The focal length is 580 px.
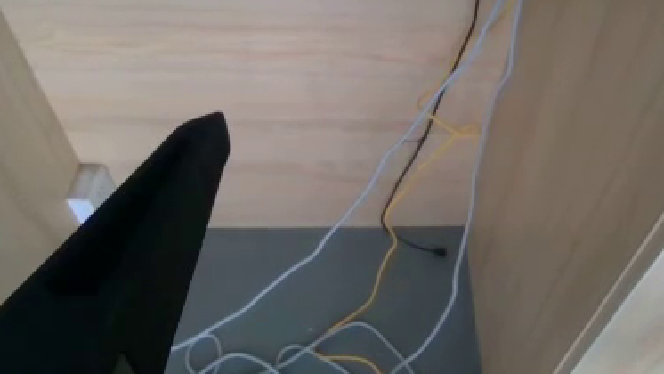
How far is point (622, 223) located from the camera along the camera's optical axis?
0.507 meters

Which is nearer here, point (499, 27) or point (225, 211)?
point (499, 27)

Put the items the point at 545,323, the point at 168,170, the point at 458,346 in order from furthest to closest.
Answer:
the point at 458,346 → the point at 545,323 → the point at 168,170

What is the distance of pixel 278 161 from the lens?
3.553ft

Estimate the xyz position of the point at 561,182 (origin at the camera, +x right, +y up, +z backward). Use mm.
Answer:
(260, 4, -649)

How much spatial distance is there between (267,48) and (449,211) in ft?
1.621

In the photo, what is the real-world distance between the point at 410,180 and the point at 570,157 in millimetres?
489

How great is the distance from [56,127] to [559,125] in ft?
2.583

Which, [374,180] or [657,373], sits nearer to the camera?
[657,373]

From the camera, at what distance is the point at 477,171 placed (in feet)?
3.453

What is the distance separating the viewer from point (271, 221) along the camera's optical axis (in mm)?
1227

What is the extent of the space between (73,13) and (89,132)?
9.68 inches

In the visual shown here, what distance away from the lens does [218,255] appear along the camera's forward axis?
1.211 m

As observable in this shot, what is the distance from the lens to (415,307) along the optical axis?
1117 millimetres

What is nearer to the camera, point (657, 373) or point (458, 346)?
point (657, 373)

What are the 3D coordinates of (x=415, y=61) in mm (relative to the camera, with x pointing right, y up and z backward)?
(125, 189, -881)

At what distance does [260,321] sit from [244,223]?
21.3 centimetres

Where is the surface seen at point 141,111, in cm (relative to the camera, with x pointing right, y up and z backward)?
(-31.1, 12.4, -100.8)

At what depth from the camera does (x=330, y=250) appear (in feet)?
3.913

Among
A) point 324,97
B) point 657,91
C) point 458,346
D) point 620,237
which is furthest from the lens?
point 458,346

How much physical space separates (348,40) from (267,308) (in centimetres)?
54.0

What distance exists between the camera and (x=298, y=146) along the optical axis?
104.9cm

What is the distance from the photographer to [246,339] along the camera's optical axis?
111.3cm
